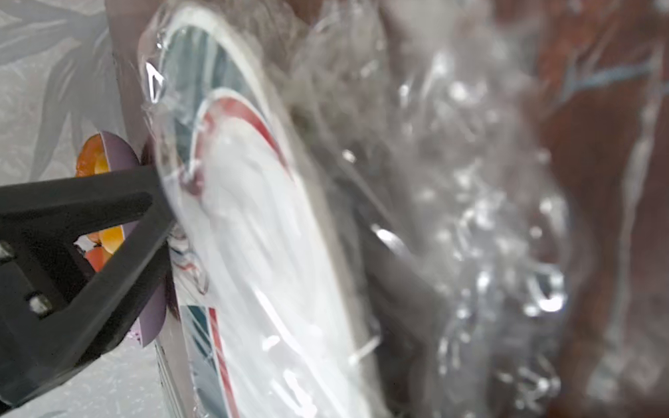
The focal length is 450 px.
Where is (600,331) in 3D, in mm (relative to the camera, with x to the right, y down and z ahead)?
(32, 14, 51)

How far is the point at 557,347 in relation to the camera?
2.24 inches

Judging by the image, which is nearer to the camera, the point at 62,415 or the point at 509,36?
the point at 509,36

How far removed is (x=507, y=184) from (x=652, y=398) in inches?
1.15

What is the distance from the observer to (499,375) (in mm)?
65

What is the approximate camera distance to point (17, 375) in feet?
0.500

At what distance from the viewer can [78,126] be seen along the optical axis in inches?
22.84

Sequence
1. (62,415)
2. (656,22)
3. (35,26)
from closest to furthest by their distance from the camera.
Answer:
1. (656,22)
2. (35,26)
3. (62,415)

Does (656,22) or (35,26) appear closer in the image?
(656,22)

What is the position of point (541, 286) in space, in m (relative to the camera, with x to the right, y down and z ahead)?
(0.028, 0.010, 0.058)

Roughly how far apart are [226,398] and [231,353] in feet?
0.091

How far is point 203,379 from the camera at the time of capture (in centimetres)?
19.2

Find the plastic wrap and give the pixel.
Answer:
[441, 238]

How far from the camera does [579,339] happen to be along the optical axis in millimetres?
54

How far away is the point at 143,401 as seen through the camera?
26.99 inches

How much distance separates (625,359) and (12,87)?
0.649 m

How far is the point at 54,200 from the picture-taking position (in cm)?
17.1
